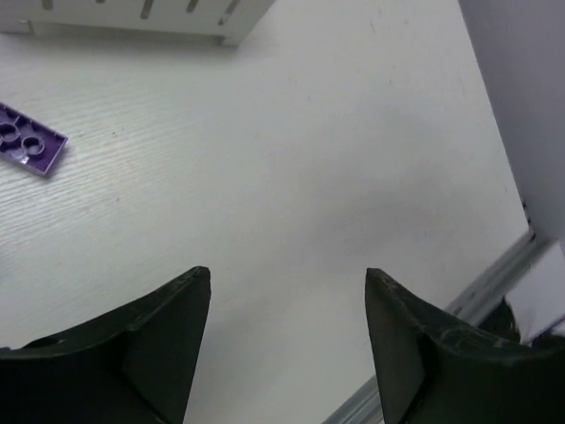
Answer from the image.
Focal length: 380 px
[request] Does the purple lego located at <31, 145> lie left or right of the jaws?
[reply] With respect to the fingers, the purple lego located at <31, 145> is located on the left.
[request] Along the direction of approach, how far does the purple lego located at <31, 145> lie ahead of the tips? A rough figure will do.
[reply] The approach depth from the fingertips to the purple lego located at <31, 145> is about 130 millimeters.
